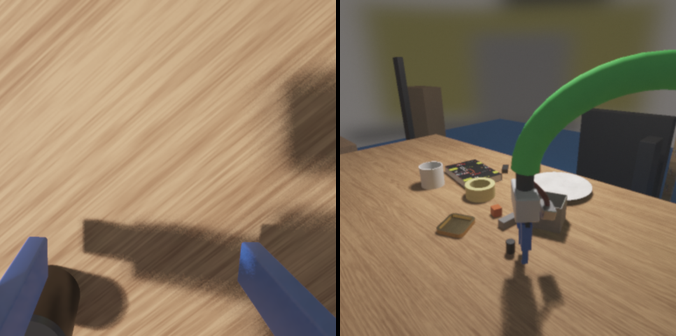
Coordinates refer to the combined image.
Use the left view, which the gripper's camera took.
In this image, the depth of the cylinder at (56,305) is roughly 10.5 centimetres.
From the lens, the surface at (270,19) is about 12.0 centimetres away.
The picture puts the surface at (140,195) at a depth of 12.6 centimetres.
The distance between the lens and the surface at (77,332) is 13.4 centimetres.
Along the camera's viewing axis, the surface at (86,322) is 13.4 centimetres out.
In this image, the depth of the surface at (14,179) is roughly 11.8 centimetres.
